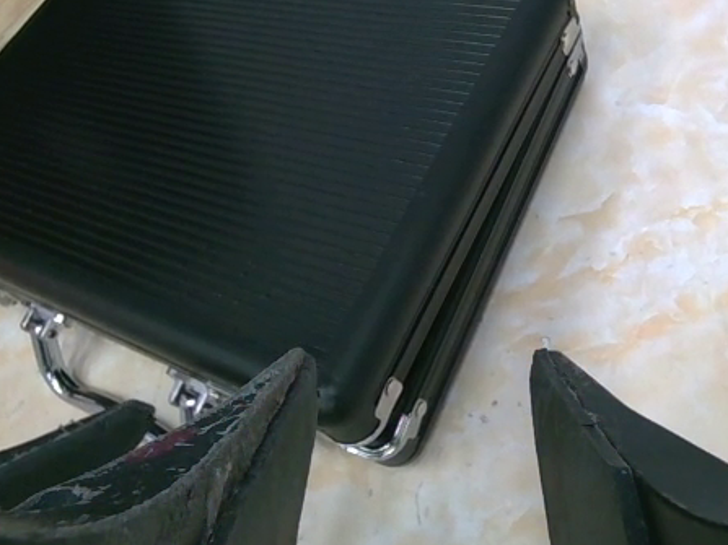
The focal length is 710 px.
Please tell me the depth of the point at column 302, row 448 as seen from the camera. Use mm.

136

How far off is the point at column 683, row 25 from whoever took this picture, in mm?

317

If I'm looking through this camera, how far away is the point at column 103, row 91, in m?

0.346

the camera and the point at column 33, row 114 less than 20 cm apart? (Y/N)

N

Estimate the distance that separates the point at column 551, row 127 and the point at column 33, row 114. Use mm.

248

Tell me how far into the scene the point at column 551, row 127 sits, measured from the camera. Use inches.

11.8

